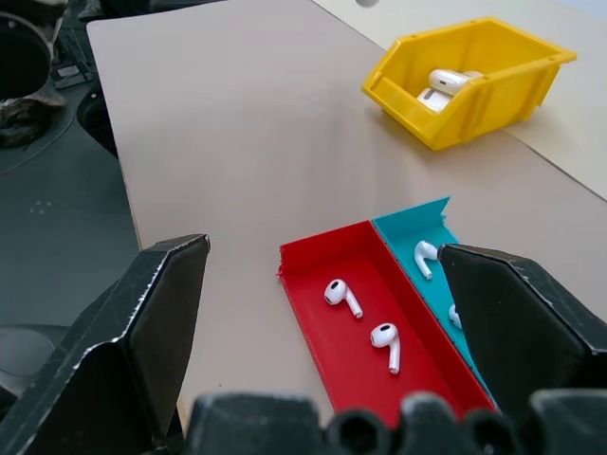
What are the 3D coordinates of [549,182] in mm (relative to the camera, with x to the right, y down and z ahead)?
(232, -41, 341)

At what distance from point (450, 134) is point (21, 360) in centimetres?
47.1

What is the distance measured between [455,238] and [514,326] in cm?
24.2

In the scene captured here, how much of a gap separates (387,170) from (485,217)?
0.10m

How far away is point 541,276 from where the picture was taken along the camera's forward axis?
0.07 metres

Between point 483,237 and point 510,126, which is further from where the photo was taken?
point 510,126

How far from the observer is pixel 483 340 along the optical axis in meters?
0.08

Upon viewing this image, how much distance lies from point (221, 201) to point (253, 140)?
3.72 inches

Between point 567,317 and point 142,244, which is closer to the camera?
point 567,317

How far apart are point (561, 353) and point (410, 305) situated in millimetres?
191

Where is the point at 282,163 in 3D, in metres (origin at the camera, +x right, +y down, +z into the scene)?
(-0.015, -0.062, 0.367)

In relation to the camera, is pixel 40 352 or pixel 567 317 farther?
pixel 40 352

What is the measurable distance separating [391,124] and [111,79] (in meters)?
0.36

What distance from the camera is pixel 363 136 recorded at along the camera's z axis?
1.300 ft

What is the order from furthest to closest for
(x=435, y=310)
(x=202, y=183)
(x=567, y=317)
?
(x=202, y=183) > (x=435, y=310) > (x=567, y=317)

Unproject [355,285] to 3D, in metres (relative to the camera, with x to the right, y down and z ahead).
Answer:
(0.042, 0.042, 0.270)

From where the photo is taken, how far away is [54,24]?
0.952 feet

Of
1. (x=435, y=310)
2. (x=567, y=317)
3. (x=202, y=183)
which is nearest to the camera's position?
(x=567, y=317)

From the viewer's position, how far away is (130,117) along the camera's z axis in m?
0.43

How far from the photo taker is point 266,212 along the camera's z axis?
1.056 ft

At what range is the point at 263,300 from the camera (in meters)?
0.26

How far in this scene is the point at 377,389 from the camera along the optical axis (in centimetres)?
22.0

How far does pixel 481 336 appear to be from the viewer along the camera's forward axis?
0.08 meters
